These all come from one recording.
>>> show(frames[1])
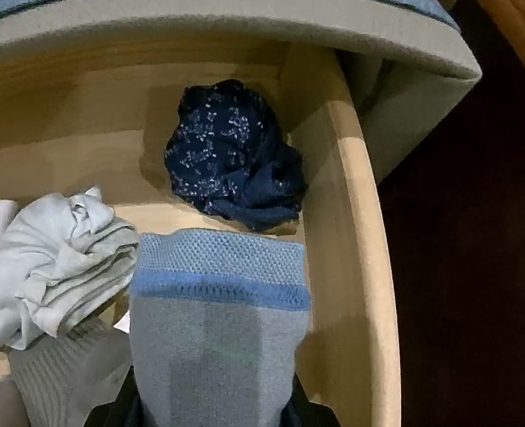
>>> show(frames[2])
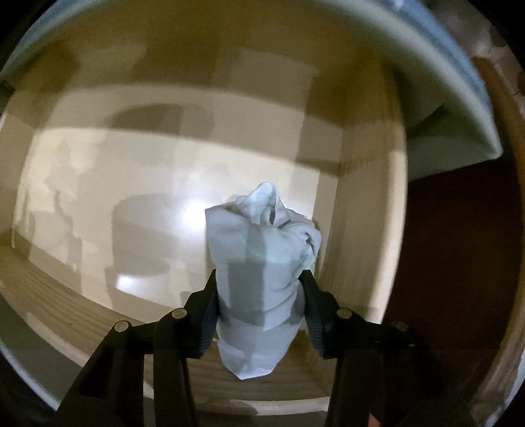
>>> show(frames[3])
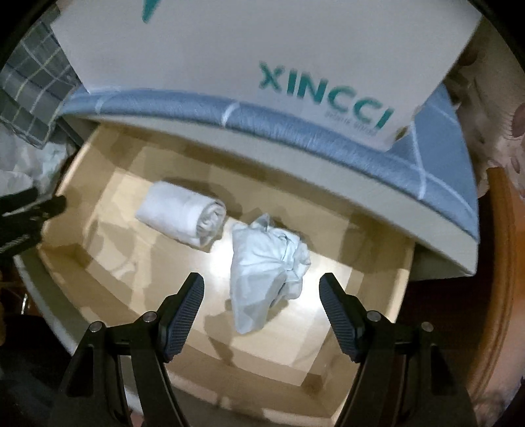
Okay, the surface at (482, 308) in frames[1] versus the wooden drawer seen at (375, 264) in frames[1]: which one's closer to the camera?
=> The wooden drawer seen at (375, 264) in frames[1]
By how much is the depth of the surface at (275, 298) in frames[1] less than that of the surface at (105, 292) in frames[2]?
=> 0.055 m
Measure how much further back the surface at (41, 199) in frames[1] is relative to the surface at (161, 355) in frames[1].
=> 0.083 m
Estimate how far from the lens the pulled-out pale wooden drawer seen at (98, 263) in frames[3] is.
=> 0.217 m
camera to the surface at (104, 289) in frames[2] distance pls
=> 0.140 m
